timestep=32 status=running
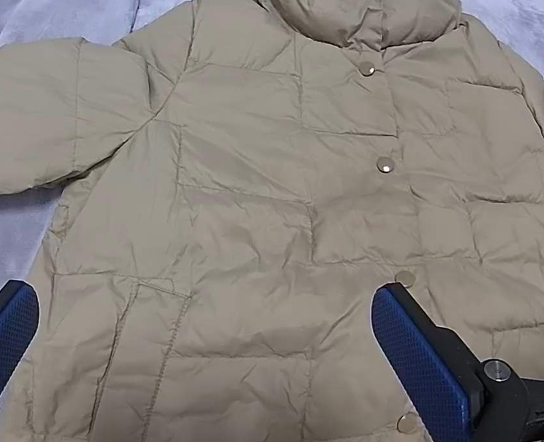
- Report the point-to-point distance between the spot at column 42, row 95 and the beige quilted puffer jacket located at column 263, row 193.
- They're about 21.0 cm apart.
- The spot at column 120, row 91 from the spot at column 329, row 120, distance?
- I get 18.3 cm.
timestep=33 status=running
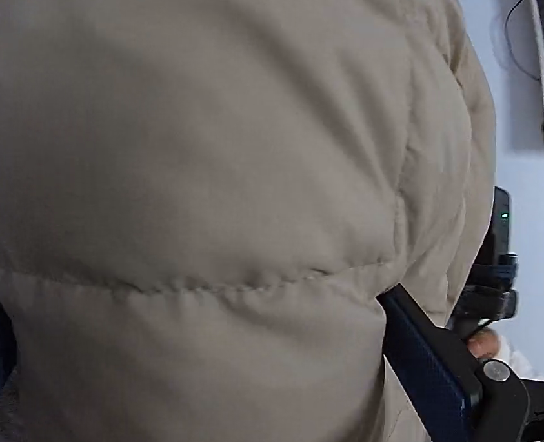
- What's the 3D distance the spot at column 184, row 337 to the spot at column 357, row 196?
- The distance is about 4.3 cm.
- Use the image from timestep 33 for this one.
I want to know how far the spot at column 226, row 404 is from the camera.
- Approximately 7.0 cm.
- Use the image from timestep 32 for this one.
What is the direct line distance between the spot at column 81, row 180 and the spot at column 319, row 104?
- Estimated: 21.4 cm.
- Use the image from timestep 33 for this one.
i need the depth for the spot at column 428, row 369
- It's roughly 8.4 cm from the lens.
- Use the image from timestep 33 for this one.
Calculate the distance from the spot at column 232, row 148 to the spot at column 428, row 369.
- Roughly 6.7 cm.
